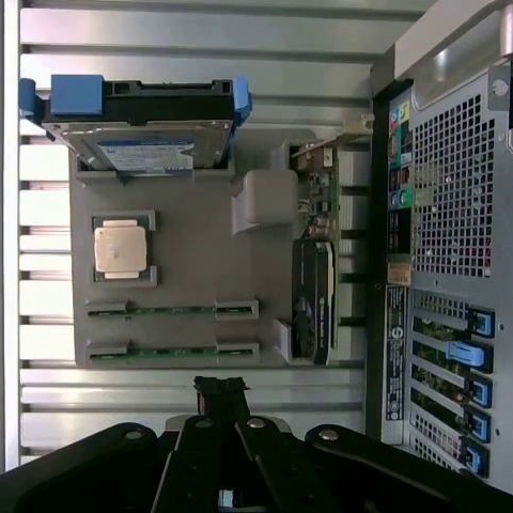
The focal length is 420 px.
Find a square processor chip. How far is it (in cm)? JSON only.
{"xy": [124, 248], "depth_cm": 35.4}
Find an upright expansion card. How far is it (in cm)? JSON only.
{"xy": [316, 304], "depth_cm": 30.2}
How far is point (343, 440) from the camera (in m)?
0.097
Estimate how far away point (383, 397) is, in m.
0.370
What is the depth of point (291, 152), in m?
0.341
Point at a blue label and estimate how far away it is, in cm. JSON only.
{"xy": [146, 155], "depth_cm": 28.7}
